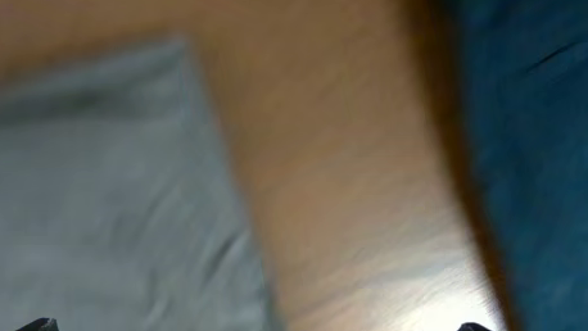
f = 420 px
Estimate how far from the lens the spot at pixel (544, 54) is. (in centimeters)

Around 25.4 centimeters.

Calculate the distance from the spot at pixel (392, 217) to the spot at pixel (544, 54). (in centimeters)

Around 12.7 centimeters.

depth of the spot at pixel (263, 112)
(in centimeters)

Around 25.8 centimeters.

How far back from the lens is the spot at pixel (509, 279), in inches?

Around 10.3 inches.

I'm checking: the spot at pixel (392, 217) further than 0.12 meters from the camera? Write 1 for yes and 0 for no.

1

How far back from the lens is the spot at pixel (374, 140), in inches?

Around 10.6 inches.

